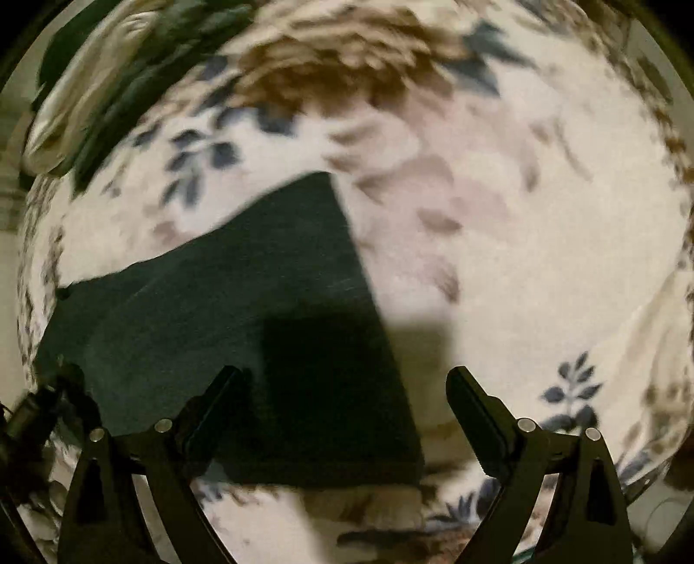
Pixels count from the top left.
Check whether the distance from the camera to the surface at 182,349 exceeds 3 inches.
Yep
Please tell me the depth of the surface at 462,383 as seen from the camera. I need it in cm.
8.7 centimeters
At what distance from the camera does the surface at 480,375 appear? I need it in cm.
9.2 centimeters
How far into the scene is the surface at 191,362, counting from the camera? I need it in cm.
11.2 centimeters
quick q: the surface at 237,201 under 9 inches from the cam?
Yep
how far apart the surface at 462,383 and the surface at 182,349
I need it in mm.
126 millimeters
